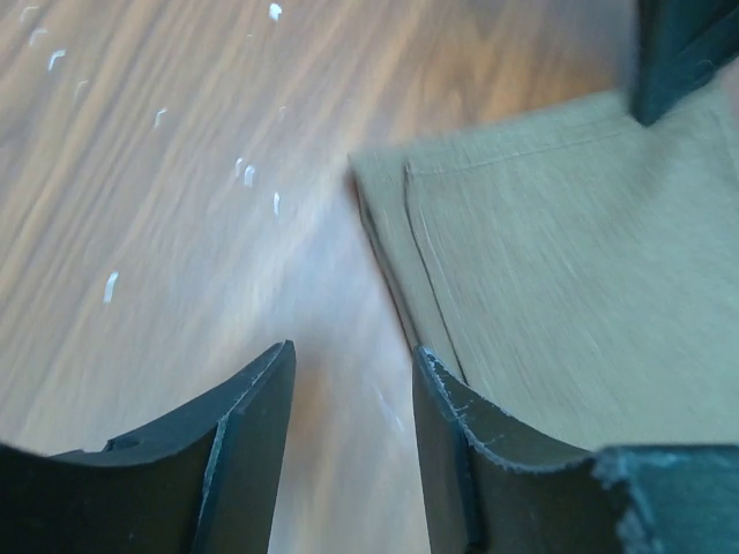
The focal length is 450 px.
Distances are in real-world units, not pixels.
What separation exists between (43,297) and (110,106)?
0.097 meters

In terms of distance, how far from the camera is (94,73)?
0.221m

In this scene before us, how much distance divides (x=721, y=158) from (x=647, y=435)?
185mm

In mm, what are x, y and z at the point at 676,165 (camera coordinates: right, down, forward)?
(188, -73, 280)

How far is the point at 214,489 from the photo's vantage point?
0.236 feet

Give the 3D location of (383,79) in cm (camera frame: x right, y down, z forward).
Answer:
(0.4, -11.4, 25.3)

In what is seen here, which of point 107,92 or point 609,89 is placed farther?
point 609,89

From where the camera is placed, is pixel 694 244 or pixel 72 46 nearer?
pixel 72 46

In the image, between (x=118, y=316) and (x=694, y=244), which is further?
(x=694, y=244)

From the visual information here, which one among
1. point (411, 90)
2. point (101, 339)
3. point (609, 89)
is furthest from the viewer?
point (609, 89)

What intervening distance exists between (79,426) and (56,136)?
0.136 m

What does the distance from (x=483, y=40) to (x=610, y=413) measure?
0.229m

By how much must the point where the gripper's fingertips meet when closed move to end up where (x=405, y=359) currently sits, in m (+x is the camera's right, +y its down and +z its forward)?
(0.023, 0.016, 0.081)

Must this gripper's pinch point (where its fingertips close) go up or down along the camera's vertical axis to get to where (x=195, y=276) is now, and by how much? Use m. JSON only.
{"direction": "up", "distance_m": 0.026}

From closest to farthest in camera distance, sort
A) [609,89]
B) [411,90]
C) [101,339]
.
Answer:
1. [101,339]
2. [411,90]
3. [609,89]

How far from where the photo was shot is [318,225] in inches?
9.12

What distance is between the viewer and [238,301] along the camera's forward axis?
218mm

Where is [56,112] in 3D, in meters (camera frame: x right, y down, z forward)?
(-0.155, -0.081, 0.215)

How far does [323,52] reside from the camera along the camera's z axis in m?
0.248

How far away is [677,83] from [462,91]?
12.2 cm

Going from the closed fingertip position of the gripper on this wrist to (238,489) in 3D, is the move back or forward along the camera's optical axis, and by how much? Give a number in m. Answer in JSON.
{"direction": "back", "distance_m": 0.063}

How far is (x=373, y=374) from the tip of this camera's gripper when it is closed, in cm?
8.0

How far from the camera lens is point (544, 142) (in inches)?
10.53

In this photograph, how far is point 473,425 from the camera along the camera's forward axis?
3.26 inches

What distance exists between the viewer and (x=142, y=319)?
20.8 centimetres

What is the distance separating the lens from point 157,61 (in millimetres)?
228

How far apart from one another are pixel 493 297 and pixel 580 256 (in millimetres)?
61
